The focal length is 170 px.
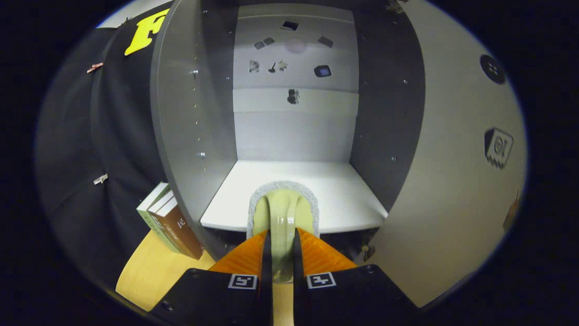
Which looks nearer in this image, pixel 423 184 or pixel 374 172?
pixel 423 184

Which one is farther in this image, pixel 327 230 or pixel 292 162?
pixel 292 162

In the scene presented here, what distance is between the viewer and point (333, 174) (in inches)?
17.50

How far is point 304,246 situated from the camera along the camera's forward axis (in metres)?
0.117

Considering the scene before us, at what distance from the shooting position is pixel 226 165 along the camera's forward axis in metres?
0.393

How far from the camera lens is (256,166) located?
0.472 meters

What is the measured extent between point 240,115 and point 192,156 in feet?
0.854

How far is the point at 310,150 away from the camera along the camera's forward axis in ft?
1.647

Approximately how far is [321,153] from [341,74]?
0.905ft

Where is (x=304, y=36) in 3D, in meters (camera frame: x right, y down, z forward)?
(0.045, -0.398, 0.337)

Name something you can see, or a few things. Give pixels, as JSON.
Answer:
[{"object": "white cabinet shelf", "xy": [341, 195]}, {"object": "pale green scrub brush", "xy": [283, 215]}, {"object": "grey cabinet", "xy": [180, 112]}, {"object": "light wooden tabletop", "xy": [154, 273]}]

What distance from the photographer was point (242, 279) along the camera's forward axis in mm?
67

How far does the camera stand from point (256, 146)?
0.491 metres

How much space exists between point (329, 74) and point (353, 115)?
150 mm

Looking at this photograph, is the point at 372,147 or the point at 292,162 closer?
the point at 372,147

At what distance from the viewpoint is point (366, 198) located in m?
0.335

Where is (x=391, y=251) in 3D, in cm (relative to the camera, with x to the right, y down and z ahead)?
(18.9, 18.6, 22.8)

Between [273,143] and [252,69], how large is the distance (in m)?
0.253
